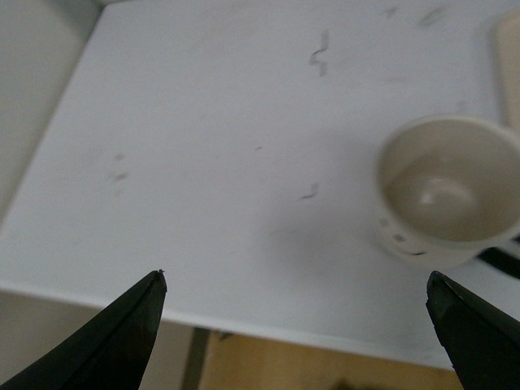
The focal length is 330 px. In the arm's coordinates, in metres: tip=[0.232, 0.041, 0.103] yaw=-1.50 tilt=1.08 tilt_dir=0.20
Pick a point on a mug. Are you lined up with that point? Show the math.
Mug: pixel (446, 191)
Spot straight below the gripper: (319, 344)
Gap right in the picture ≈ 0.114 m
Gap up in the picture ≈ 0.108 m
Picture right, in the arm's axes = (cos(yaw), sin(yaw)) = (cos(-1.50), sin(-1.50)) = (0.071, -0.997)
Picture up, in the arm's axes = (-sin(yaw), cos(yaw)) = (0.997, 0.071)
Move = gap right × picture right + gap up × picture up = 0.114 × (0.071, -0.997) + 0.108 × (0.997, 0.071) = (0.116, -0.106) m
Goal = tip + move = (0.232, 0.041) + (0.116, -0.106) = (0.348, -0.065) m
Distance to move = √(0.116² + (-0.106)²) = 0.157 m
Lined up (within 0.02 m)? 0.157 ≥ 0.02, so no
